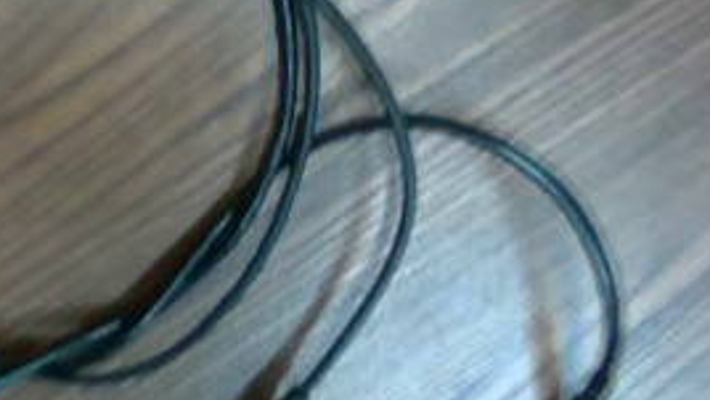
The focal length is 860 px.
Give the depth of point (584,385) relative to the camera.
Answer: 0.305 metres
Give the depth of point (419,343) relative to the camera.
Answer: 0.288 metres
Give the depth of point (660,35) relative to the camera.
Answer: 0.275 metres
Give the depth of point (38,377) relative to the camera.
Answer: 0.264 metres
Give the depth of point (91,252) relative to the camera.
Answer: 0.256 metres
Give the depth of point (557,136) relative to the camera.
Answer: 0.277 metres
